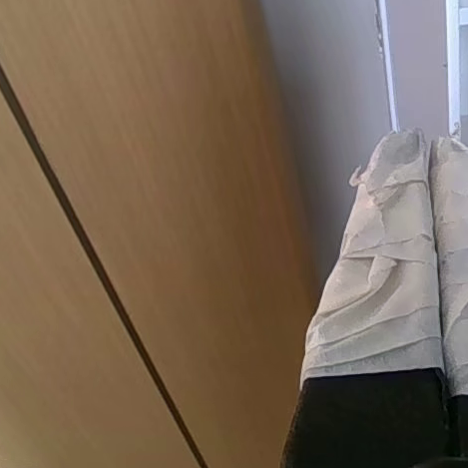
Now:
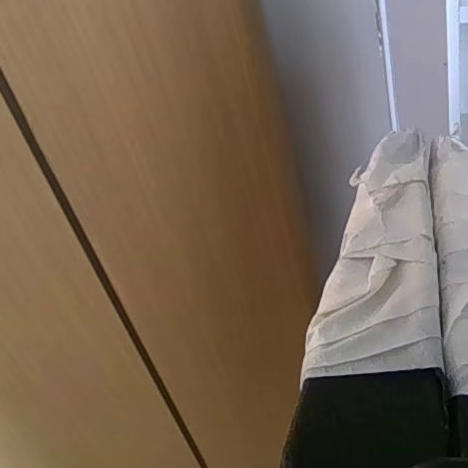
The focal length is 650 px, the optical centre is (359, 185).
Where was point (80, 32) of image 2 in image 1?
[81, 32]
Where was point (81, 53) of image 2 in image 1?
[82, 53]
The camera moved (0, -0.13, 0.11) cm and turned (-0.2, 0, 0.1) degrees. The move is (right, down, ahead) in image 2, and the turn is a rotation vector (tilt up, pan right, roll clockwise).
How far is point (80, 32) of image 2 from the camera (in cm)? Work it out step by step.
Match in image 1: (81, 32)
Lens distortion: small
Without the rotation = (81, 32) rotated by (0.2, 0, -0.1) degrees = (81, 30)
Parallax in y = 30 - 32 = -2 px, too small to triangulate
Estimated depth ≈ 32.7 cm
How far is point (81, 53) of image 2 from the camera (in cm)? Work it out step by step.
Match in image 1: (82, 53)
Lens distortion: small
Without the rotation = (82, 53) rotated by (0.2, 0, -0.1) degrees = (82, 51)
Parallax in y = 51 - 53 = -2 px, too small to triangulate
Estimated depth ≈ 33.4 cm
